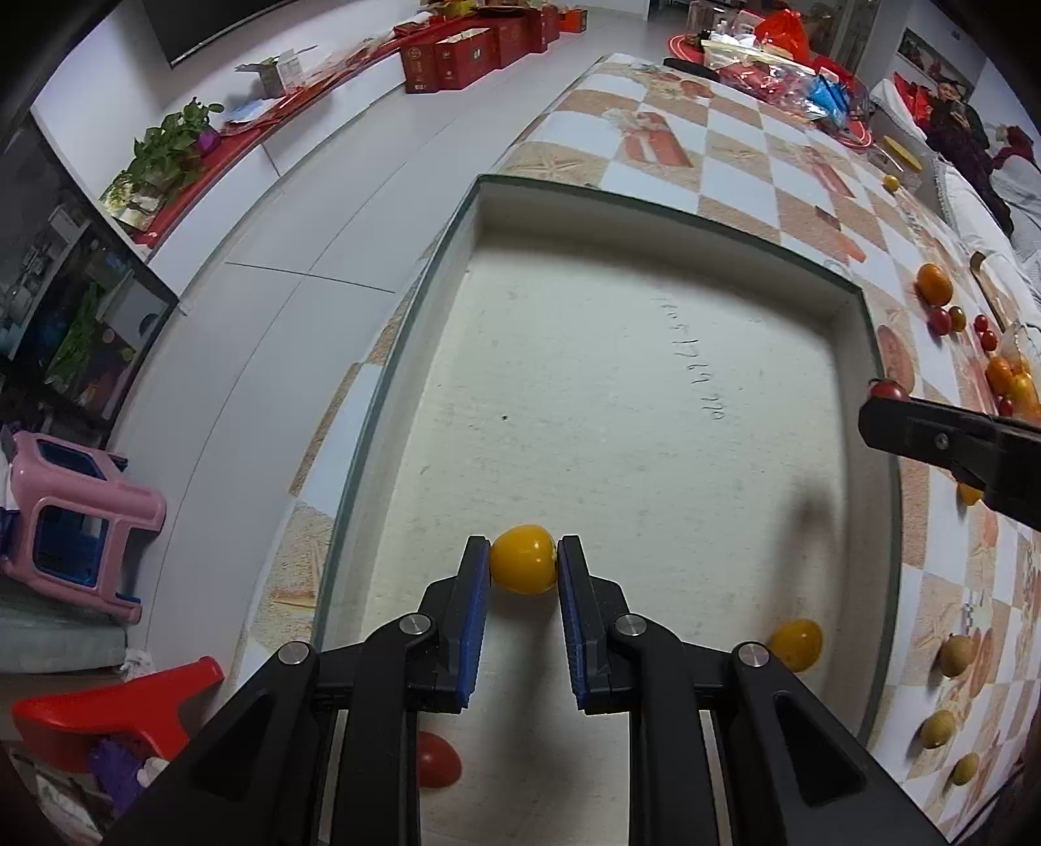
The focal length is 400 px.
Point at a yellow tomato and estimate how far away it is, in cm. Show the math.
Pixel: (524, 560)
Edges: (523, 524), (523, 595)
Size in the image = 595 − 524 = 71 px
Actual size ≈ 2.2 cm
Depth = focal length × actual size ÷ size in the image = 400 × 2.2 ÷ 71 = 12.4 cm
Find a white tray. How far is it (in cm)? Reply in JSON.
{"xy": [651, 391], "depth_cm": 15.9}
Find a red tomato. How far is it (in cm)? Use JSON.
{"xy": [438, 760], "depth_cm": 10.1}
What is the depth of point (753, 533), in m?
0.140
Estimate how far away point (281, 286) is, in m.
0.914
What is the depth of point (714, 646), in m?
0.127
